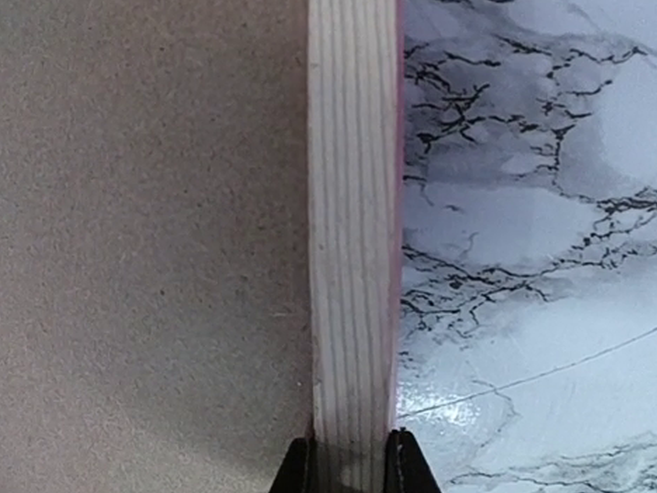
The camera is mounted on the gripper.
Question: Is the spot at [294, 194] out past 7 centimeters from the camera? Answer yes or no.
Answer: Yes.

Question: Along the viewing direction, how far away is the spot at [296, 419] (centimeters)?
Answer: 15.6 centimeters.

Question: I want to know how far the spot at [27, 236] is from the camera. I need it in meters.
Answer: 0.151 meters.

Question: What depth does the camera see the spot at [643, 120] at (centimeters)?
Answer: 12.7 centimeters.

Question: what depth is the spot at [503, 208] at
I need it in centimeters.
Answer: 13.8 centimeters.

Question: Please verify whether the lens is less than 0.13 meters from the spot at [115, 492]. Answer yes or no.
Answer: No.

